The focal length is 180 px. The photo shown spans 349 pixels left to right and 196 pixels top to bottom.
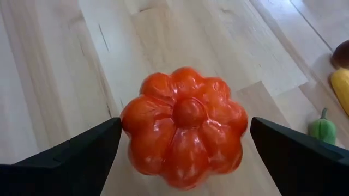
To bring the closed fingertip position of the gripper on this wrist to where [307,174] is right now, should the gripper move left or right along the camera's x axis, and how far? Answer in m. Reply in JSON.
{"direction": "right", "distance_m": 0.042}

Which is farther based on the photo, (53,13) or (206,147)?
(53,13)

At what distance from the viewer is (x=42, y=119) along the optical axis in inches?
5.99

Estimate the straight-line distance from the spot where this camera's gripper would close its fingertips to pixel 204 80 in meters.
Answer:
0.030

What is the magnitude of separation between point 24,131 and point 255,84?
209 millimetres

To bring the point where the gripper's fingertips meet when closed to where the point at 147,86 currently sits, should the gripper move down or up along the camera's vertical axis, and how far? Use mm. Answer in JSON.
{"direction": "up", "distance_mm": 25}

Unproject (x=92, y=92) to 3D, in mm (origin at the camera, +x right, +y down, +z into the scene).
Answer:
(-74, -4, 162)

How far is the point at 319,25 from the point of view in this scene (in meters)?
0.193

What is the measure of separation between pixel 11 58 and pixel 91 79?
0.082 meters

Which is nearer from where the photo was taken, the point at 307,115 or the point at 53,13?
the point at 307,115

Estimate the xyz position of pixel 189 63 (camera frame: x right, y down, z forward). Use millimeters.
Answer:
(16, -33, 174)

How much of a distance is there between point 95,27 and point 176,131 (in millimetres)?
150

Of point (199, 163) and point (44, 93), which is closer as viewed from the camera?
point (199, 163)

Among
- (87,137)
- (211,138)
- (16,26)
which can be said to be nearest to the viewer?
(87,137)

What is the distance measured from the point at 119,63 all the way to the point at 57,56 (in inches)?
2.45

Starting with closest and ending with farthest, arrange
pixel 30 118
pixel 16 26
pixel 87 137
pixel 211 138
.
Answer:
pixel 87 137 → pixel 211 138 → pixel 30 118 → pixel 16 26

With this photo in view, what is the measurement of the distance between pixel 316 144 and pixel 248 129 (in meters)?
0.084

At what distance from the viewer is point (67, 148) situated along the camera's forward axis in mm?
66

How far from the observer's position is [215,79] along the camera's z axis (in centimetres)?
11.4

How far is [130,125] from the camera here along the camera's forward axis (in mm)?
102

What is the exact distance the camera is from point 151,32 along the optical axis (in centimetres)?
18.4

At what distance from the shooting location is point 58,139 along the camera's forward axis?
14.8 centimetres

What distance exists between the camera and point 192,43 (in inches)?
7.14

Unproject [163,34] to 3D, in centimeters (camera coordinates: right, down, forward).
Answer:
(-1.1, -6.5, 18.4)

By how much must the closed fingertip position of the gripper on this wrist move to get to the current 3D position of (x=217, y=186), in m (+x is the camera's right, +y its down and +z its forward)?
(0.024, 0.053, 0.031)

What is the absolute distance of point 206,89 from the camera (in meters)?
0.109
